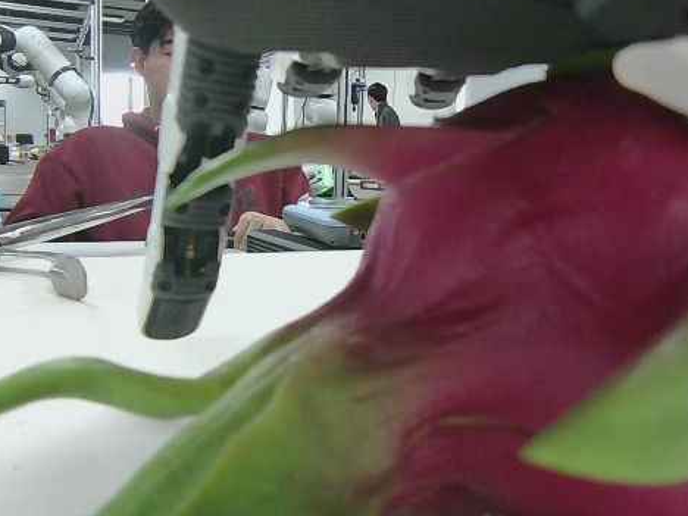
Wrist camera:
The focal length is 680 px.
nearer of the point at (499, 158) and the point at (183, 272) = the point at (499, 158)
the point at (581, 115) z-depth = 10.1 cm
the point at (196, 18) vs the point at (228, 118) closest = the point at (196, 18)
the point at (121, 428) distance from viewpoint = 19.8 cm
